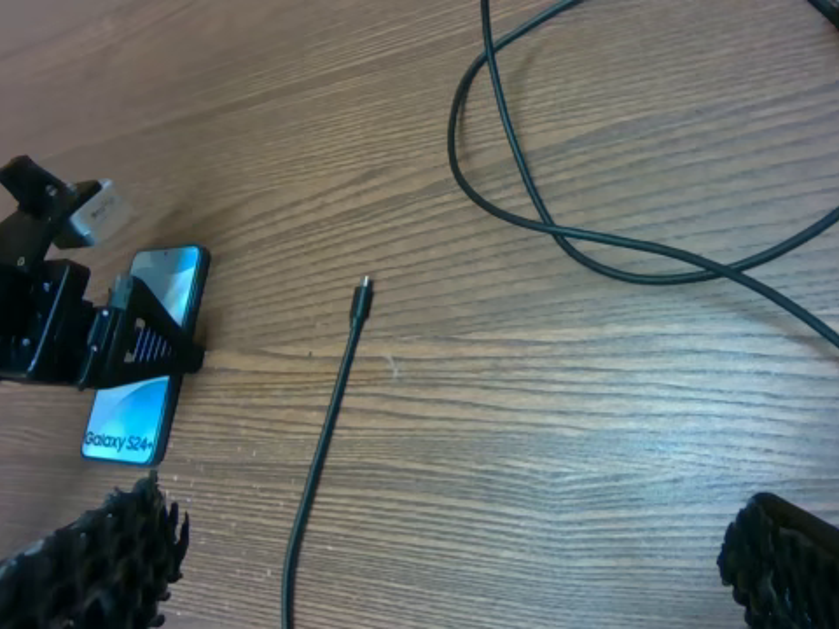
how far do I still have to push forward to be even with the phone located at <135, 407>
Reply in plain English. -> Ignoring sideways offset, the phone located at <135, 407> is ahead of the fingertips along the approach axis by 0.252 m.
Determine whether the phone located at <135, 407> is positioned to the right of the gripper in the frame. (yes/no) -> no
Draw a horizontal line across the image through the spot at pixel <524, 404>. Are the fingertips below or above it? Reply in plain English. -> The fingertips appear below the spot at pixel <524, 404> in the image.
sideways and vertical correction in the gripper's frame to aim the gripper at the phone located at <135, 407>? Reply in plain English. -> In the tool frame, pointing the fingers straight at the phone located at <135, 407> calls for a shift of 0.230 m to the left and 0.150 m down.
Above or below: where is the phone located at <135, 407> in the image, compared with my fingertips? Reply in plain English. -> The phone located at <135, 407> appears above the fingertips in the image.
